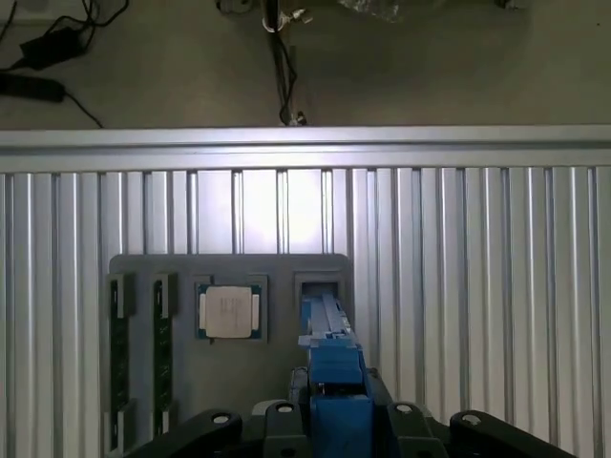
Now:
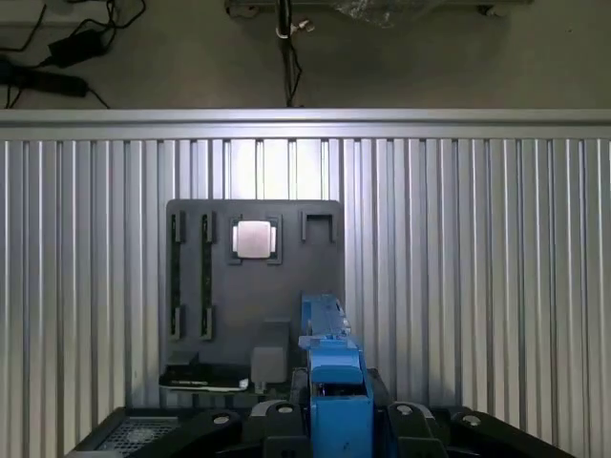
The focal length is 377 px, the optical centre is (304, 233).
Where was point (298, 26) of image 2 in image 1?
[291, 16]
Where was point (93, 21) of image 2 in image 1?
[69, 18]
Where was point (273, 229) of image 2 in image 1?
[256, 298]
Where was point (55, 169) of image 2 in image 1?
out of view
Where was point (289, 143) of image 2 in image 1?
[278, 174]
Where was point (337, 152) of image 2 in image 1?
[344, 186]
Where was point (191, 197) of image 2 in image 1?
[145, 249]
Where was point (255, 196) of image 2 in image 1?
[232, 246]
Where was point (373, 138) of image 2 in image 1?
[393, 167]
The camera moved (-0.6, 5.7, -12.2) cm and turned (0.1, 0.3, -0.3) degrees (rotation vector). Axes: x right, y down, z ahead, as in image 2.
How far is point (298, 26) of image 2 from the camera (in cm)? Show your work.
Same point in image 1: (291, 16)
Lens distortion: small
With the camera's turn undone = (291, 16) rotated by (-0.1, -0.3, 0.3) degrees = (290, 17)
Disparity in y = 17 − 26 = -9 px, too small to triangulate
Estimated depth ≈ 53.6 cm
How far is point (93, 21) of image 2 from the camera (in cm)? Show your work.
Same point in image 1: (69, 18)
Lens distortion: small
With the camera's turn undone = (69, 18) rotated by (-0.1, -0.3, 0.3) degrees = (68, 17)
Disparity in x = 68 − 93 = -25 px
Pixels from centre = 68 − 304 = -236 px
Depth = (focal length × move right − pixels from centre × move ahead) ÷ disparity = (377 × (-0.6) − (-236) × (-12.2)) ÷ (-25) = (-226.2 − 2879.2) ÷ (-25) = -3105.4 ÷ (-25) = 124.2 cm
